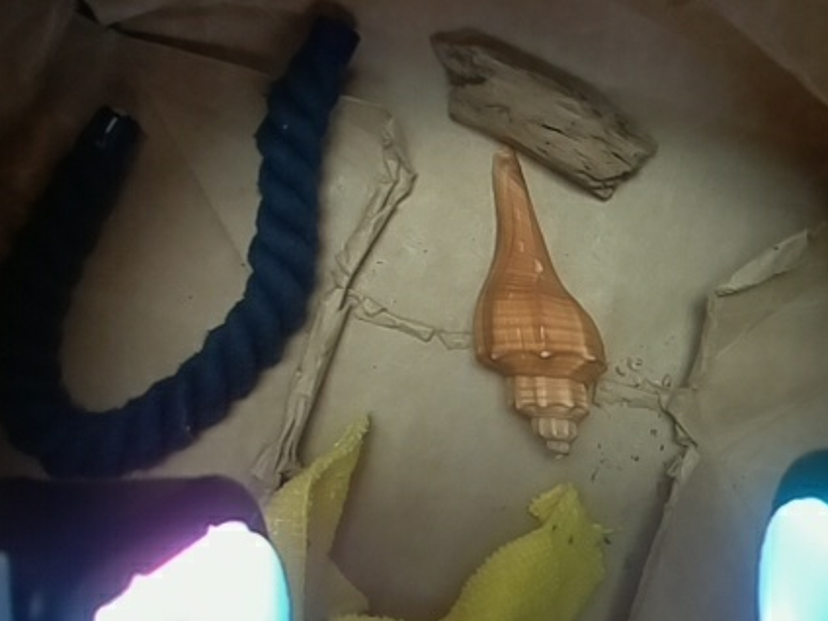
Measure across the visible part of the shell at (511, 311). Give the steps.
Physical size ~ 2.6 cm
Edges: (473, 329), (564, 287)
Apparent size = sqrt((564 - 473)**2 + (329 - 287)**2) = 100 px
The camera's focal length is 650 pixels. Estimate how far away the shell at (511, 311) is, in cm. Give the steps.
Distance from the camera = focal length * physical size / apparent size = 650 * 2.6 / 100 = 16.9 cm
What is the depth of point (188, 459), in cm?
17.7
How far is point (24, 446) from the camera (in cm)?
16.7
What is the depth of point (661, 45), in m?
0.17
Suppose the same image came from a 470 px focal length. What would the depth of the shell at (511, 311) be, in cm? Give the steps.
Distance from the camera = focal length * physical size / apparent size = 470 * 2.6 / 100 = 12.2 cm
